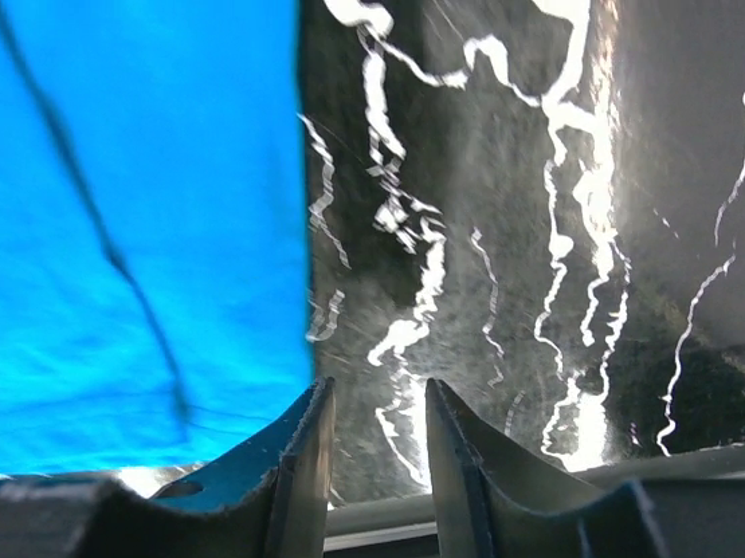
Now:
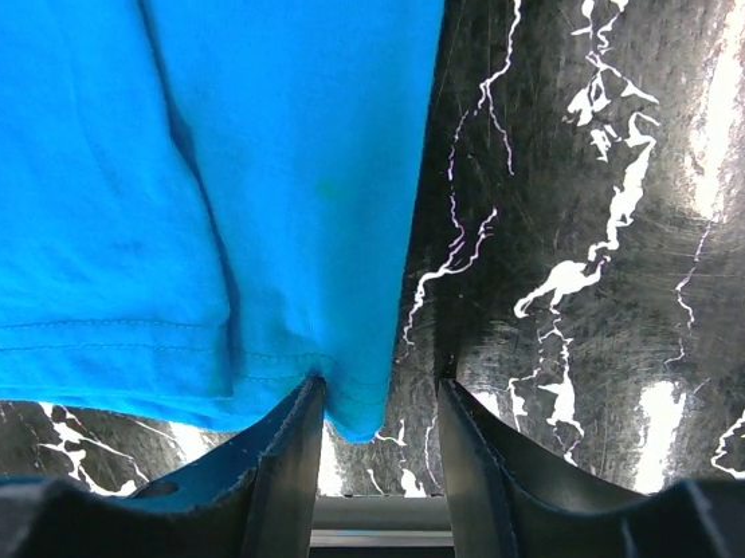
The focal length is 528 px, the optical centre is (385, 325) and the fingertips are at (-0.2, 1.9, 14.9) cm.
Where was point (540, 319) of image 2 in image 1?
[392, 365]
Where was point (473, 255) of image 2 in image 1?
[330, 325]
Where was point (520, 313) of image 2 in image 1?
[376, 362]
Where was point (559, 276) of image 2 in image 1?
[395, 332]
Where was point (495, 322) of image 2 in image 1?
[357, 370]
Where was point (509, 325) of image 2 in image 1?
[368, 371]
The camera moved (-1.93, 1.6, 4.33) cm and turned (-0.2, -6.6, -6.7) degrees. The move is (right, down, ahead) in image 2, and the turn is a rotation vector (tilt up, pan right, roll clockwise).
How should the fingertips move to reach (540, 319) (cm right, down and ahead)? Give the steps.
In image 1: (392, 365)
Lens distortion: small
Corrected for the turn = (392, 365) rotated by (0.2, 6.6, 6.7) degrees = (448, 368)
Disparity in x = 448 − 540 = -92 px
Pixels from centre = 448 − 385 = 63 px
Depth = (focal length × move right − pixels from centre × move ahead) / disparity = (528 × (-1.93) − 63 × 4.33) / (-92) = (-1019.04 − 272.79) / (-92) = -1291.83 / (-92) = 14.0 cm
Right of the camera = (x − centre x) × depth / focal length = (540 − 385) × 14.0 / 528 = 4.1 cm
Down from the camera = (y − centre y) × depth / focal length = (319 − 325) × 14.0 / 528 = -0.2 cm
From the fingertips = (right, down, depth) − fingertips = (4.1, -0.2, 14.0) − (-0.2, 1.9, 14.9) = (4.3, -2.1, -0.9) cm
If I closed now, would that point be between the fingertips? no
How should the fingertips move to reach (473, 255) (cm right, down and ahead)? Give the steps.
In image 1: (330, 325)
Lens distortion: small
Corrected for the turn = (330, 325) rotated by (0.2, 6.6, 6.7) degrees = (391, 320)
Disparity in x = 391 − 473 = -82 px
Pixels from centre = 391 − 385 = 6 px
Depth = (focal length × move right − pixels from centre × move ahead) / disparity = (528 × (-1.93) − 6 × 4.33) / (-82) = (-1019.04 − 25.98) / (-82) = -1045.02 / (-82) = 12.7 cm
Right of the camera = (x − centre x) × depth / focal length = (473 − 385) × 12.7 / 528 = 2.1 cm
Down from the camera = (y − centre y) × depth / focal length = (255 − 325) × 12.7 / 528 = -1.7 cm
From the fingertips = (right, down, depth) − fingertips = (2.1, -1.7, 12.7) − (-0.2, 1.9, 14.9) = (2.3, -3.6, -2.2) cm
If I closed now, would that point be between the fingertips? no
